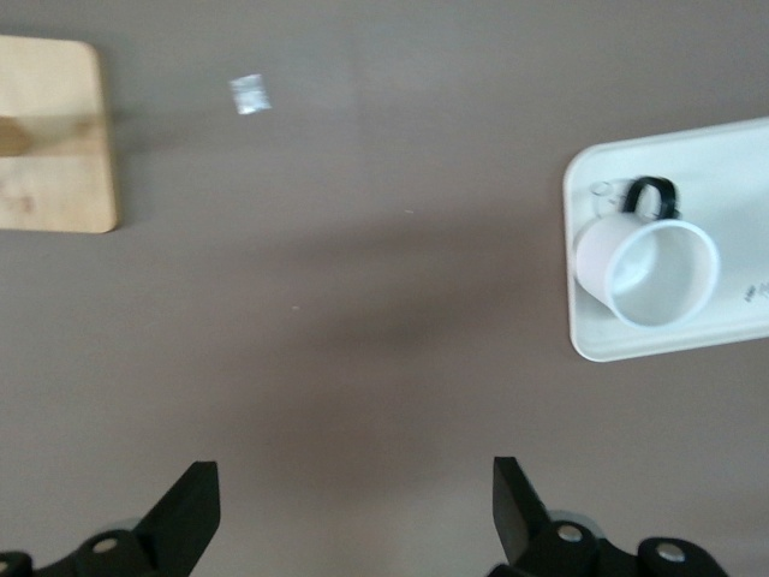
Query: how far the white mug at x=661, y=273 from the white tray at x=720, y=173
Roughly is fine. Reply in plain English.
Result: Straight line: 11 centimetres.
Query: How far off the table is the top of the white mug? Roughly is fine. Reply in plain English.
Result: Its top is 8 centimetres up.
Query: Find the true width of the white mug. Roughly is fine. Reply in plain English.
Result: 11 centimetres or so.
